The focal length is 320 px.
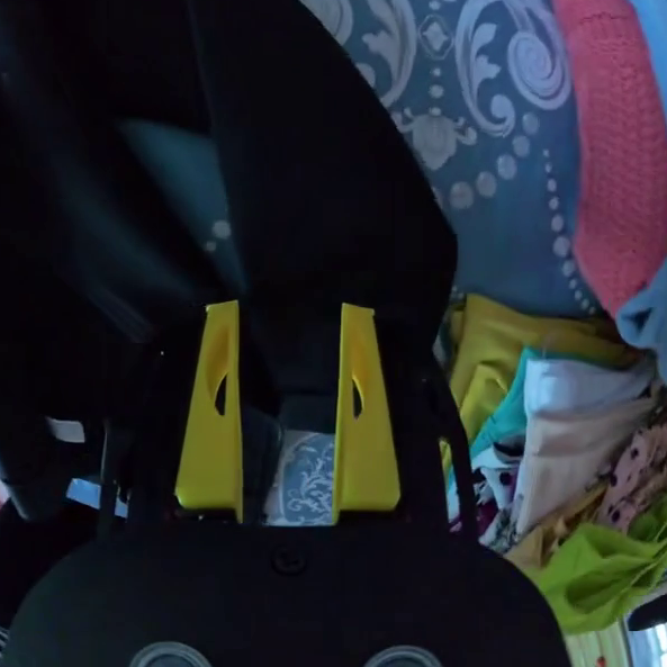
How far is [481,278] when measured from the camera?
0.209 m

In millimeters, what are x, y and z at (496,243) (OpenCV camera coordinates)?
(112, -59, 196)

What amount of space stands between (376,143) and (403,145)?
1.7 cm

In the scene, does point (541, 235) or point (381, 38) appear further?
point (541, 235)

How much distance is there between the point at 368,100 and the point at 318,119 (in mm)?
31

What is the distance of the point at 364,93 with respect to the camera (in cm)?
14.4

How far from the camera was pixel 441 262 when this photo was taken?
200 mm

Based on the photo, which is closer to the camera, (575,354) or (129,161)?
(129,161)

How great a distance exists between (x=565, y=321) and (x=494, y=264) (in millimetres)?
88

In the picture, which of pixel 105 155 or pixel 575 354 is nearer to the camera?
pixel 105 155

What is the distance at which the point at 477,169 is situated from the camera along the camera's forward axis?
17.0 centimetres

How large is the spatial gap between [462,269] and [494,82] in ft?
0.402

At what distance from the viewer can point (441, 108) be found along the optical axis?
15.0 cm

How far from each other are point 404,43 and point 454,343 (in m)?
0.202

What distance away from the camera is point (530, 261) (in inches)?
7.99

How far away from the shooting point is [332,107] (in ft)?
0.473

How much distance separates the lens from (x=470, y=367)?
232 millimetres

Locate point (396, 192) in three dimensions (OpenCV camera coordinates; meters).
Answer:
(0.038, -0.081, 0.174)

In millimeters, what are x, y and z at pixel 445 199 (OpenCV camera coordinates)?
(71, -81, 180)

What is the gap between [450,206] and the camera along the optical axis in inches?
7.18

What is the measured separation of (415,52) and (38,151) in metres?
0.243
